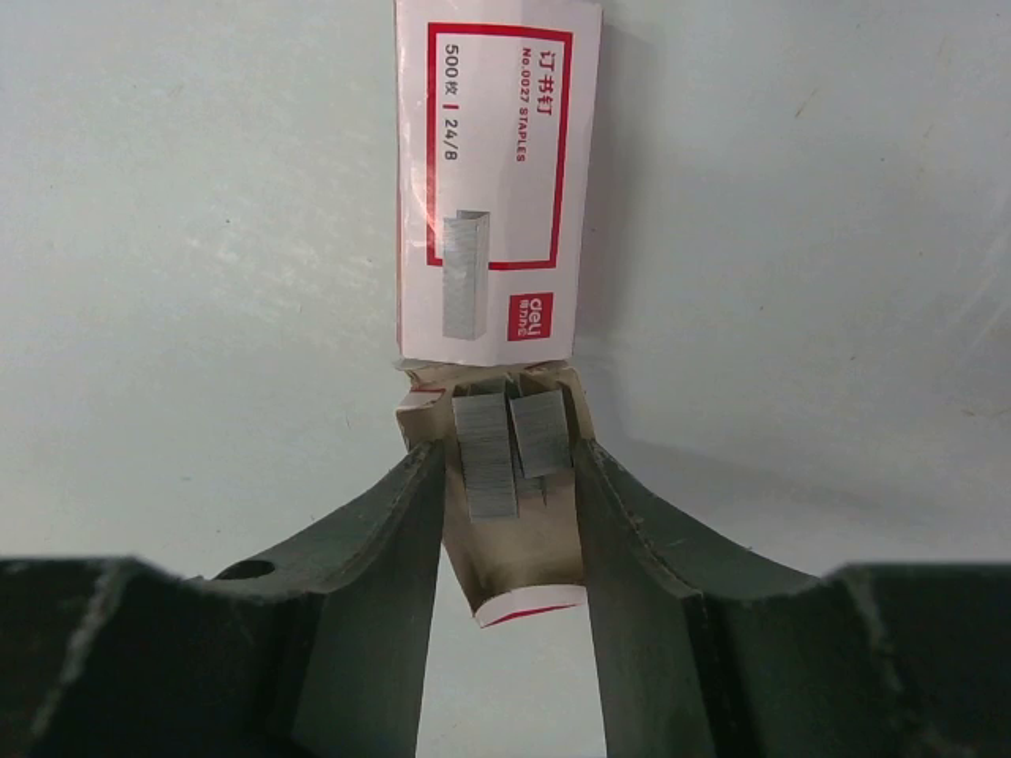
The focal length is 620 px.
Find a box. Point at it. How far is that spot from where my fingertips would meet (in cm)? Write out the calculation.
Where the fingertips would meet: pixel (507, 452), depth: about 14.9 cm
Box: pixel (496, 75), depth: about 10.9 cm
Forward = object depth - fingertip depth = 10.9 - 14.9 = -4.0 cm
Right of the fingertips: about -0.2 cm
Down from the fingertips: about -7.1 cm
Total distance = sqrt(forward^2 + right^2 + down^2) = sqrt((-4.0)^2 + (-0.2)^2 + (-7.1)^2) = 8.2 cm
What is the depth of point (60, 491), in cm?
16.5
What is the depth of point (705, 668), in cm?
5.4
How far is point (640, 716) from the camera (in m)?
0.077
